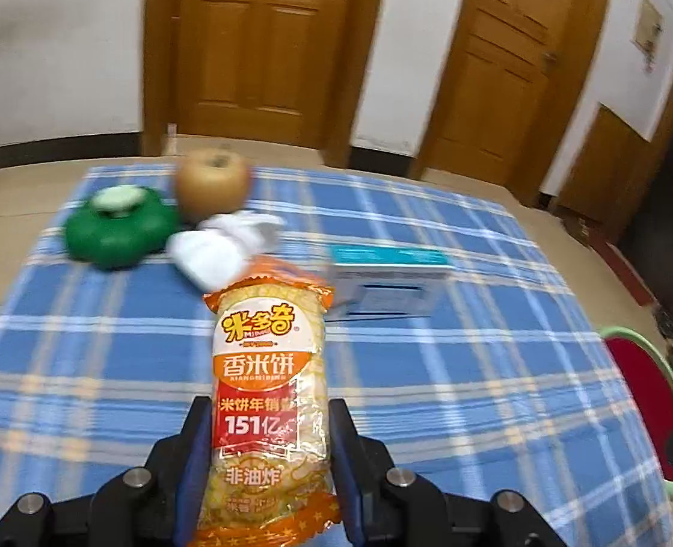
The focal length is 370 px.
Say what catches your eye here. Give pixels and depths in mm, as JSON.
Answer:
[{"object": "blue plaid tablecloth", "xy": [459, 397], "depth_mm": 225}, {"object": "rice cracker packet", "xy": [268, 397], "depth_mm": 104}]

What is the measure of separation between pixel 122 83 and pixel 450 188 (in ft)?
5.630

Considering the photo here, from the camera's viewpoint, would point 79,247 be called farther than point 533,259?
No

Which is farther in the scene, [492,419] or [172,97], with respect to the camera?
[172,97]

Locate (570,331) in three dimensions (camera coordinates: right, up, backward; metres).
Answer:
(0.241, -0.050, -0.319)

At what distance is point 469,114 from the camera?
194.0cm

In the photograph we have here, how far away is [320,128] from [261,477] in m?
1.935

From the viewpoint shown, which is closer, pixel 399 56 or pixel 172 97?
pixel 399 56

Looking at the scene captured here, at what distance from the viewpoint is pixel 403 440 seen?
192 millimetres

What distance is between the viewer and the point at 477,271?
345 mm

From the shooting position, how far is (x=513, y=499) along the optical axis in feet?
0.216

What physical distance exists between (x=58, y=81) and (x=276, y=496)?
6.011 feet

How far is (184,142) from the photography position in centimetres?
169.6

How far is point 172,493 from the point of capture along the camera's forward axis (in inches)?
2.52

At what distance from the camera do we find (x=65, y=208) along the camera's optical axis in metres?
0.280

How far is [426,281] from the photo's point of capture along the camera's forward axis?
0.249 meters

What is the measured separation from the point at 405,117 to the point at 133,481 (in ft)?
6.100

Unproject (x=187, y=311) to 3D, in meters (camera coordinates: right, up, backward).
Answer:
(-0.096, -0.024, -0.224)
